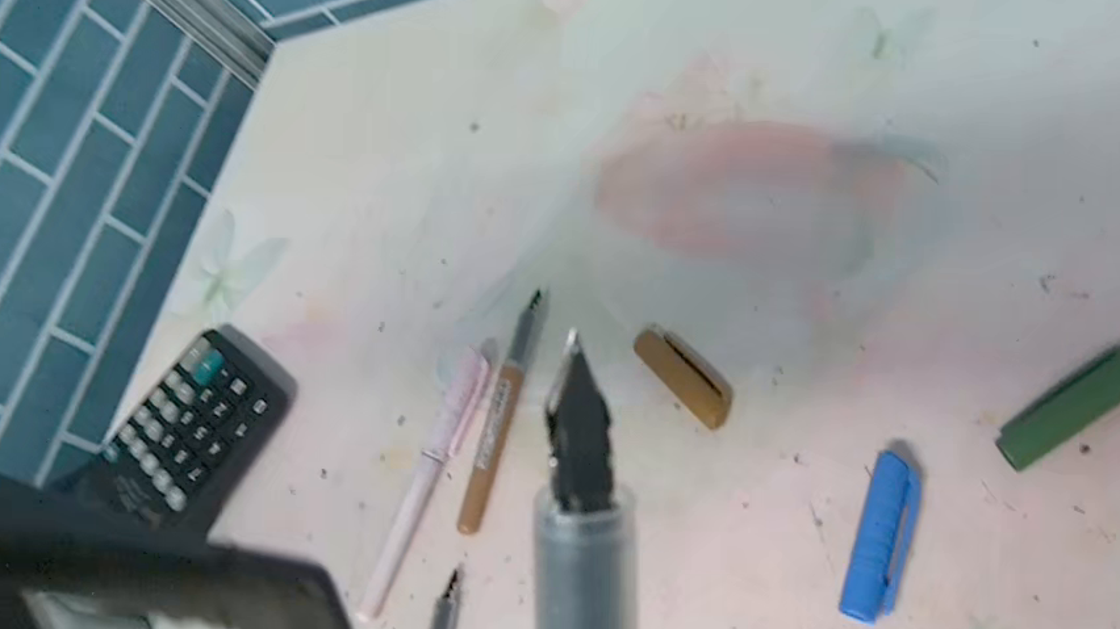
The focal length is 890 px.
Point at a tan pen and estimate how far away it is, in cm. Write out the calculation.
Position in the image: (497, 437)
Edges: (463, 533), (536, 292)
Size in the image = √((536 - 463)² + (533 - 292)²) = 252 px
True size ≈ 12.0 cm
Distance from the camera = focal length × true size / size in the image = 890 × 12.0 / 252 = 42.4 cm
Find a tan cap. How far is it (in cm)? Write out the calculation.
Position in the image: (685, 376)
Edges: (642, 330), (727, 415)
Size in the image = √((727 - 642)² + (415 - 330)²) = 120 px
True size ≈ 5.6 cm
Distance from the camera = focal length × true size / size in the image = 890 × 5.6 / 120 = 41.5 cm
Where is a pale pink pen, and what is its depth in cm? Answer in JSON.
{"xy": [420, 493], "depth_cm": 45.0}
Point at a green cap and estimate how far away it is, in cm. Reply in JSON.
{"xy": [1079, 405], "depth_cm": 30.7}
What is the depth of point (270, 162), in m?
0.684
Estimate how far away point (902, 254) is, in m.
0.375
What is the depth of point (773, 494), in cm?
35.9
